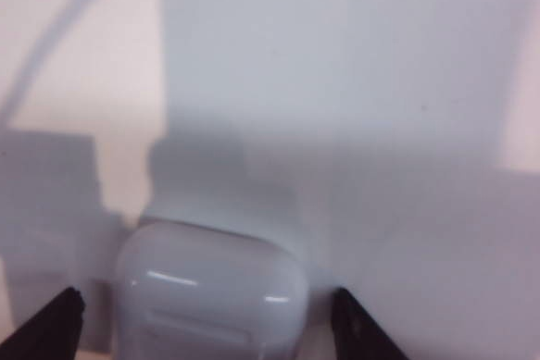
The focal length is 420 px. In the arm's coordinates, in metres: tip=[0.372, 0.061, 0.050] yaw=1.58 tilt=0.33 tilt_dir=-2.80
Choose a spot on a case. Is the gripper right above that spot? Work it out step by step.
Case: at (211, 300)
Going straight down, the gripper lands at: (209, 304)
Offset right in the picture: about 0.002 m
Offset up in the picture: about 0.006 m
Picture right, in the arm's axes = (cos(yaw), sin(yaw)) = (cos(1.58), sin(1.58)) = (-0.009, 1.000)
Picture up, in the arm's axes = (-sin(yaw), cos(yaw)) = (-1.000, -0.009)
Move = offset right * picture right + offset up * picture up = 0.002 * (-0.009, 1.000) + 0.006 * (-1.000, -0.009) = (-0.006, 0.002) m
Target = tip + move = (0.372, 0.061) + (-0.006, 0.002) = (0.366, 0.063) m
Distance to move = sqrt((-0.006)^2 + 0.002^2) = 0.006 m
Lined up (within 0.02 m)? 0.006 < 0.02, so yes
